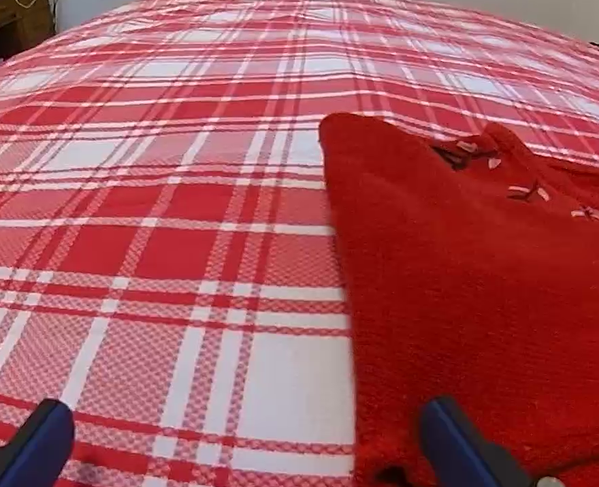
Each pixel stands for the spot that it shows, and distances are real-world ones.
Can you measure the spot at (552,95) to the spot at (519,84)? Close to 39 millimetres.
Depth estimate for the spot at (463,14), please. 795 millimetres or so.
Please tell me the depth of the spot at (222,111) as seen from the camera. Roughly 278 millimetres from the viewpoint.
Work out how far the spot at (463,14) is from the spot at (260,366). Best guess: 958 millimetres.
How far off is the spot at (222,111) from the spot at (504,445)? About 259 millimetres.
